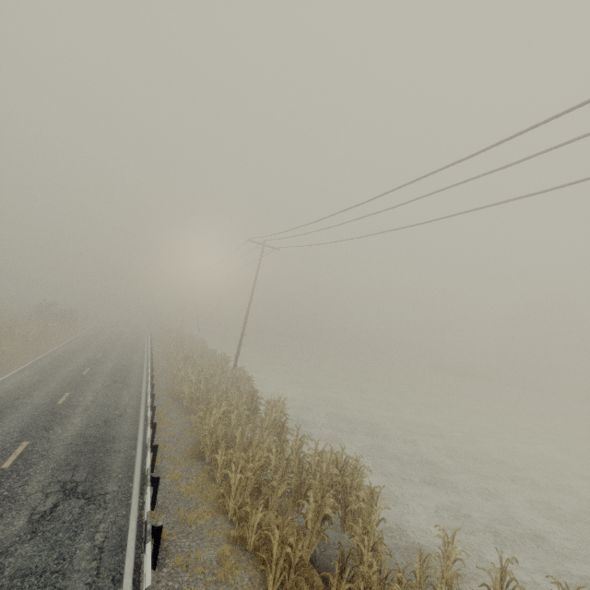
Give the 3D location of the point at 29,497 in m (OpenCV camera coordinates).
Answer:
(-7.06, 5.39, 7.86)

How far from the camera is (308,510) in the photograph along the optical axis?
7863mm

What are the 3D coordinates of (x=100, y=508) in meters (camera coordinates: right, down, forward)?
(-5.22, 5.74, 7.93)

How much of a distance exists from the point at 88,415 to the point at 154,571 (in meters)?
9.27

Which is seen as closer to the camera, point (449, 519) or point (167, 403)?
point (449, 519)

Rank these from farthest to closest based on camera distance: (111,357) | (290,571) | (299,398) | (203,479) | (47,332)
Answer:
(47,332), (111,357), (299,398), (203,479), (290,571)

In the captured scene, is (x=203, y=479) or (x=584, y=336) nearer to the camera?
(x=203, y=479)

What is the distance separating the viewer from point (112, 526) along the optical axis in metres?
7.41

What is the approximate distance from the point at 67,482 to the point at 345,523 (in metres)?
8.29

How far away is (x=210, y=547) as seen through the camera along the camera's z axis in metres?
7.47

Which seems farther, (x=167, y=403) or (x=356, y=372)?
(x=356, y=372)

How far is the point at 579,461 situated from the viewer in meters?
19.6

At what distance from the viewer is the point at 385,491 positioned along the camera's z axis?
1190 cm

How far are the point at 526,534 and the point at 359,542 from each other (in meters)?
7.73

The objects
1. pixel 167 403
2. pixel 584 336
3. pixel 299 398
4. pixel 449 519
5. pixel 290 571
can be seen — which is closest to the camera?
pixel 290 571

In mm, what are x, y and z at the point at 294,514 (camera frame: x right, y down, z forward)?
(-15, 7133, 9570)
